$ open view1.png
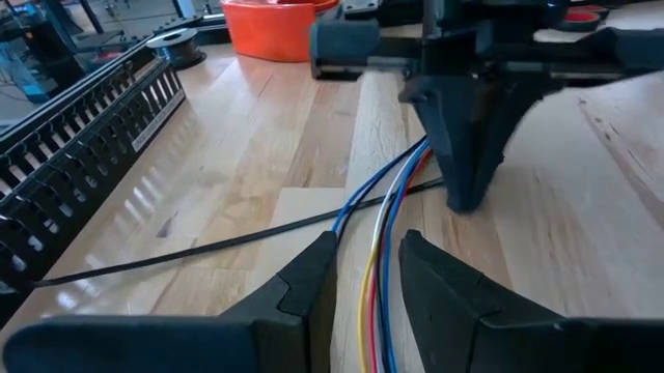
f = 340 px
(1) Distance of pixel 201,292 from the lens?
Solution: 18.0 cm from the camera.
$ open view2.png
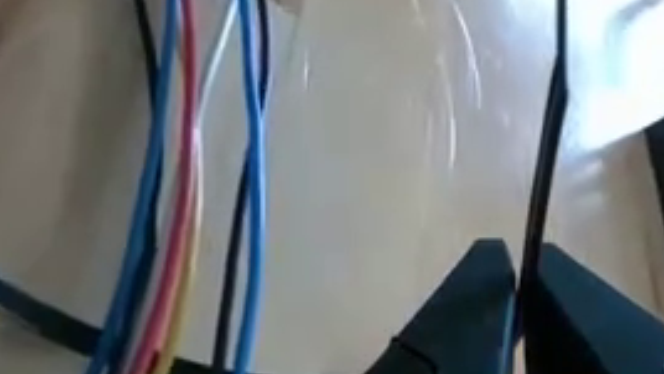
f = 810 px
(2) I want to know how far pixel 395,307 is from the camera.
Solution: It's roughly 18.5 cm from the lens.
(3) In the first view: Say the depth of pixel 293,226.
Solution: I'd say 20.6 cm.
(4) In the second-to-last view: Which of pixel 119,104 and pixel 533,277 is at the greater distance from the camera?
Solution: Looks like pixel 119,104.
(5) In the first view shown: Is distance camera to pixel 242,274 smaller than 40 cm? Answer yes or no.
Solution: Yes
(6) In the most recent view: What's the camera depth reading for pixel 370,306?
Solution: Somewhere near 18.1 cm.
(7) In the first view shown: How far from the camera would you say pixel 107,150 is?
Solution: Maybe 26.0 cm.
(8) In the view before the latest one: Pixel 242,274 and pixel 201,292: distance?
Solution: Straight line: 2.3 cm.
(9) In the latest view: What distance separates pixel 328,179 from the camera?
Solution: Estimated at 18.8 cm.
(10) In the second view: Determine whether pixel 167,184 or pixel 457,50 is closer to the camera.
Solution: The closer one is pixel 167,184.
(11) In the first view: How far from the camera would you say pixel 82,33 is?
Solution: Maybe 352.9 cm.
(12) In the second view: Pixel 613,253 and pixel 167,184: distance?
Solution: 16.0 cm
